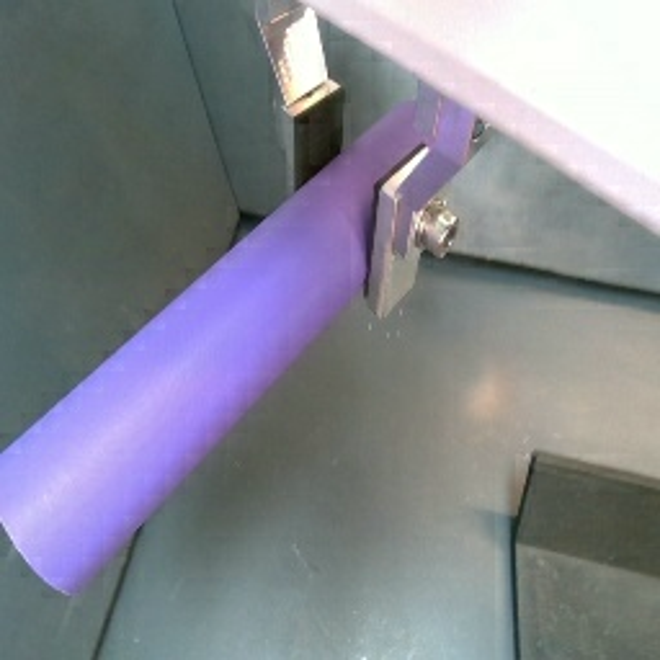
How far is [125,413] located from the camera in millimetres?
111

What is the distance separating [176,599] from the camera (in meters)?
0.21

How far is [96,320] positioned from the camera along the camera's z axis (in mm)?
221

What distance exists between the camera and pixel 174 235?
0.874ft

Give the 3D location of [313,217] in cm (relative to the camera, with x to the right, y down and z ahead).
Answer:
(-0.3, -3.0, 13.9)

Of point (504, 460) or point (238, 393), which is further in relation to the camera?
point (504, 460)

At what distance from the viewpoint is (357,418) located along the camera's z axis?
0.836ft

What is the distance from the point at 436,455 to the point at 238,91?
0.781ft

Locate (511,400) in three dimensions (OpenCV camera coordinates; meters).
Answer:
(0.123, 0.033, 0.260)

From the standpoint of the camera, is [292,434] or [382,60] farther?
[382,60]

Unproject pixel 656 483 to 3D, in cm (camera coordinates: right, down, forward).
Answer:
(16.9, 5.7, 20.3)

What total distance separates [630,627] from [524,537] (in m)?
0.06

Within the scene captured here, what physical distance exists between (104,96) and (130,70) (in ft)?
0.09

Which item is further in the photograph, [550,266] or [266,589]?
[550,266]

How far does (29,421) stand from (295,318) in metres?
0.15

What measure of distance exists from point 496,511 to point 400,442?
0.201ft

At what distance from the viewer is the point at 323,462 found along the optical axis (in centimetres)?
24.3

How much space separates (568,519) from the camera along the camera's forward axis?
211 mm

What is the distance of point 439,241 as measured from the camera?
12.5cm

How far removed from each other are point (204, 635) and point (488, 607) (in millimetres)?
149

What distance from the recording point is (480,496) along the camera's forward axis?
236mm

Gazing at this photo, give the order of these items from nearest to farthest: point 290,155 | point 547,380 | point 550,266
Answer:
point 290,155 < point 547,380 < point 550,266

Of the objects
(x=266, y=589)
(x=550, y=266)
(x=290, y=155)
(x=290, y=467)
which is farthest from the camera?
(x=550, y=266)
